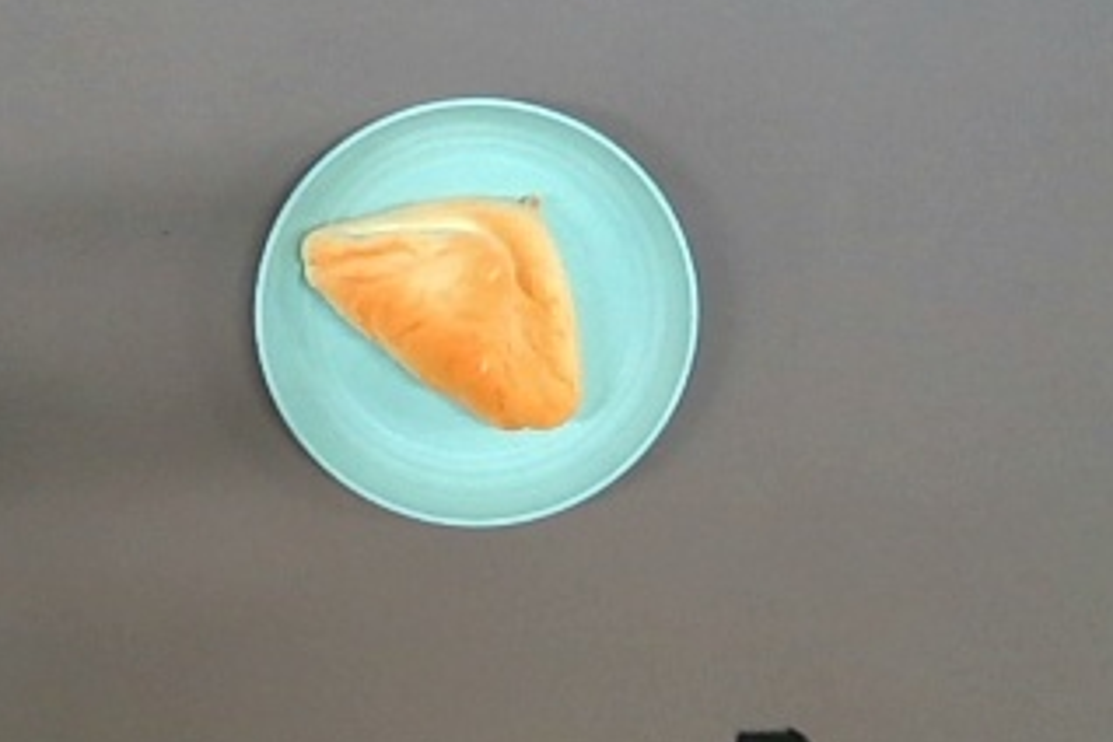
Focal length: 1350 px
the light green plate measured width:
199 millimetres.
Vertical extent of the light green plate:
16 millimetres.
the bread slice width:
96 millimetres.
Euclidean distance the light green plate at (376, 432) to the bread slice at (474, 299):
90 millimetres.
